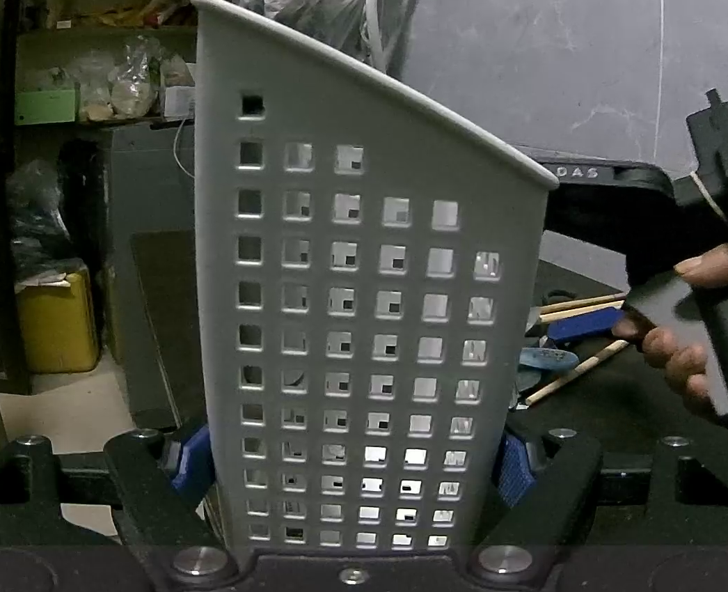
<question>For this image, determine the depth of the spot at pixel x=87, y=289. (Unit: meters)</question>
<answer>Around 1.564 m</answer>
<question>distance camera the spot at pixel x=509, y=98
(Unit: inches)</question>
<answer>Around 26.9 in</answer>
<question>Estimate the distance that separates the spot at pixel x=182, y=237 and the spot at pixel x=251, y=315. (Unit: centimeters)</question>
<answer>Around 56.3 cm</answer>
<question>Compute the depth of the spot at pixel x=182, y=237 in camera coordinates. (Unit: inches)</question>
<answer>Around 24.5 in</answer>
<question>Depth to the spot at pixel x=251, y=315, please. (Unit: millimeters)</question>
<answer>Around 103 mm</answer>
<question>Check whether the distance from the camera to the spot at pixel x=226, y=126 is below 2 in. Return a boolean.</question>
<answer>False</answer>
